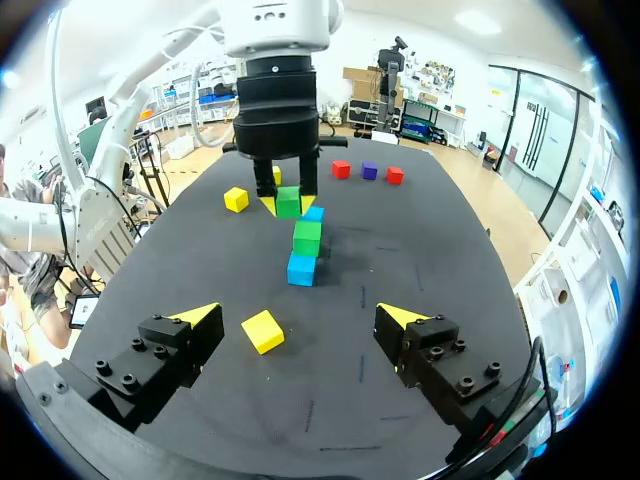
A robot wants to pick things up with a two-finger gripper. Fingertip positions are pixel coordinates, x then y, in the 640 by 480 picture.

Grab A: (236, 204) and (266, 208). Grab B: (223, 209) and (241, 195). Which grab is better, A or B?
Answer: B

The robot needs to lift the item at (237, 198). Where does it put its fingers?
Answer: [[223, 202], [251, 205]]

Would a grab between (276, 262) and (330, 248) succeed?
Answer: Yes

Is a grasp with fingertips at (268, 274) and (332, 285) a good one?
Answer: No

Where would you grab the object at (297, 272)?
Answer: [[283, 251], [327, 258]]

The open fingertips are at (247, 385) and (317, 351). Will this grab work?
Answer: No

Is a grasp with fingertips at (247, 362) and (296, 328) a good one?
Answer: Yes

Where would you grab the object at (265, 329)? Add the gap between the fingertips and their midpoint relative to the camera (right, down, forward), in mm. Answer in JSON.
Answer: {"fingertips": [[244, 348], [286, 324]], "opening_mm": 52, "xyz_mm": [-42, 108, 197]}

